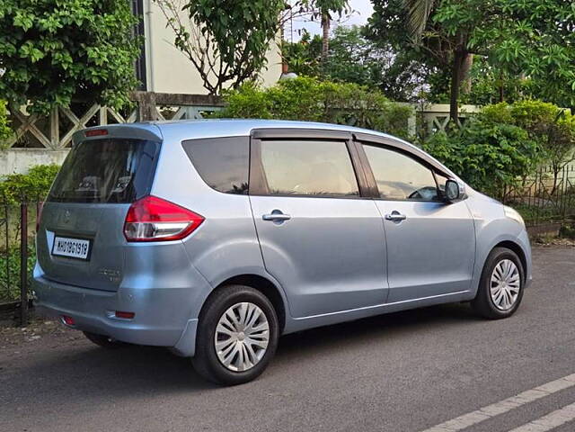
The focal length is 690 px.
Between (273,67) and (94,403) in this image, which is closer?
(94,403)

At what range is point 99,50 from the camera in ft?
28.4

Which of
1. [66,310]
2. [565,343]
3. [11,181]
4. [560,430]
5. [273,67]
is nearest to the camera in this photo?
[560,430]

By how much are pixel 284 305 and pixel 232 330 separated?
460 millimetres

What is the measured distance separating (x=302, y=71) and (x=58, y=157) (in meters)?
7.76

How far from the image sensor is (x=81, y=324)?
455 centimetres

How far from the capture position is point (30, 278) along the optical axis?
21.5ft

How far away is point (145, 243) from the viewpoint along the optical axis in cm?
423

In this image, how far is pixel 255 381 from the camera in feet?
15.5

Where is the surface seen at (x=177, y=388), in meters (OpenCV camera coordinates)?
(-0.74, 1.16, 4.65)

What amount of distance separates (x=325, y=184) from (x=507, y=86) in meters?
12.0

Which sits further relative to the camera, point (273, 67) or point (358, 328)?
point (273, 67)

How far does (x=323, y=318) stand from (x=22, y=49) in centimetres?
533

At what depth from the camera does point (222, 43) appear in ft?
35.0

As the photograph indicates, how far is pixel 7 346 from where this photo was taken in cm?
575

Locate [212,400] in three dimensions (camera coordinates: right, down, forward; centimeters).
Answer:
(-48, 117, 439)

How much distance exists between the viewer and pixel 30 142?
9.27 m

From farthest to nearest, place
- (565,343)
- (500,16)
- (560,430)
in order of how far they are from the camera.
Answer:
(500,16)
(565,343)
(560,430)

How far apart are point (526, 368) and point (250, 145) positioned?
252 centimetres

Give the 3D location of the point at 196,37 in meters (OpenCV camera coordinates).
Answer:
(-1.69, -3.31, 12.81)

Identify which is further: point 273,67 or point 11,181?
point 273,67

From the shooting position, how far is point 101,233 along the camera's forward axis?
4.41 meters

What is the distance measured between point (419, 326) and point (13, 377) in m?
3.37
